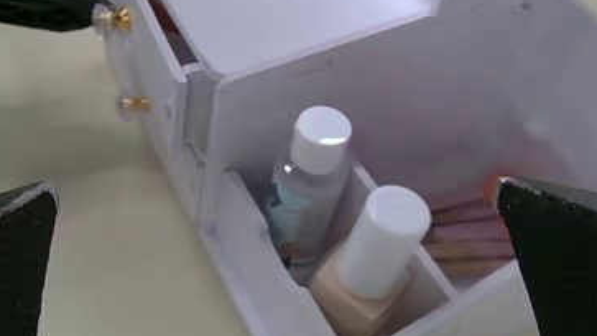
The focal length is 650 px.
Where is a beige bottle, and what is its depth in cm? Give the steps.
Pixel: (357, 287)
Endpoints: (335, 250), (403, 284)
Apparent size = sqrt((403 - 335)^2 + (284 - 250)^2) = 76 px
Real size: about 3.0 cm
Depth = focal length * real size / apparent size = 650 * 3.0 / 76 = 25.7 cm
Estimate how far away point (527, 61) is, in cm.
35.2
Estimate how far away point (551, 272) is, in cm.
8.9
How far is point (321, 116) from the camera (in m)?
0.268
